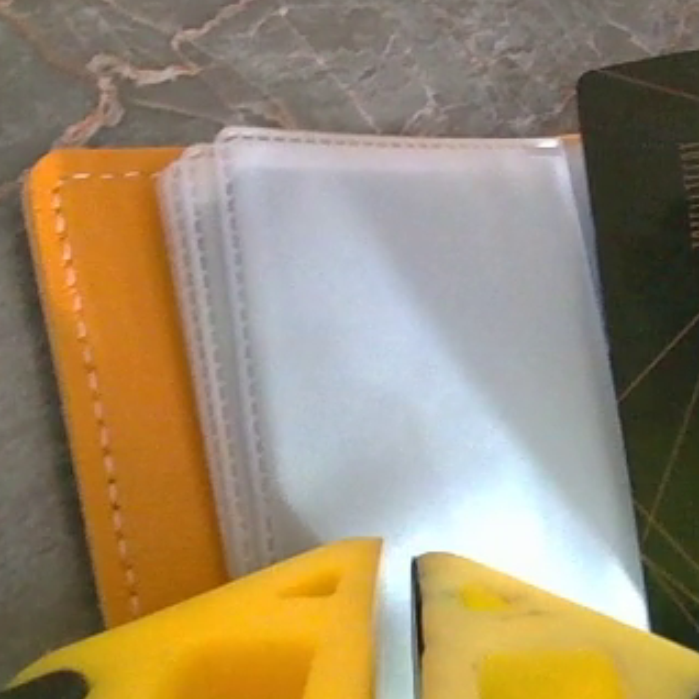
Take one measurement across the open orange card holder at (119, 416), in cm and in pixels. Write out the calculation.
Real span ≈ 1.4 cm
Edges: (61, 390), (190, 376)
Apparent span = √((190 − 61)² + (390 − 376)²) = 130 px
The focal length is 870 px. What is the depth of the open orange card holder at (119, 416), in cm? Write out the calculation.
Distance from the camera = focal length × real span / apparent span = 870 × 1.4 / 130 = 9.4 cm
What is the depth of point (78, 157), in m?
0.097
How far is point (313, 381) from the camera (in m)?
0.100
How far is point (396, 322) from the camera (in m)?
0.107
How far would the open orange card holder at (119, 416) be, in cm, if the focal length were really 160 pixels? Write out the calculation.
Distance from the camera = focal length × real span / apparent span = 160 × 1.4 / 130 = 1.7 cm
